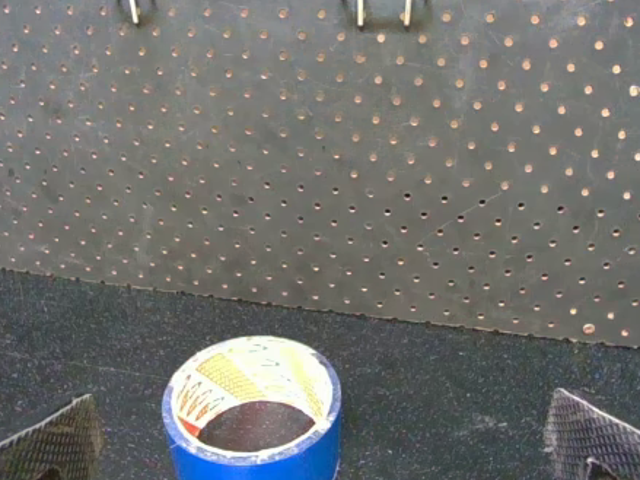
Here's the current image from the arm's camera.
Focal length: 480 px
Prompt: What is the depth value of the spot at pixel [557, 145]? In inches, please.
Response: approx. 12 inches

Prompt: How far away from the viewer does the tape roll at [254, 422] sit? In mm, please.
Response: approx. 293 millimetres

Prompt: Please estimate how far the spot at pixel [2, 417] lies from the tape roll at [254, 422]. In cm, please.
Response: approx. 16 centimetres

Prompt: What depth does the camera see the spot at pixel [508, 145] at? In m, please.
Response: approx. 0.31 metres

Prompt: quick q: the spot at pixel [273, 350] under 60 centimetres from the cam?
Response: yep

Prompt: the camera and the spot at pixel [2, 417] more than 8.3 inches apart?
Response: yep

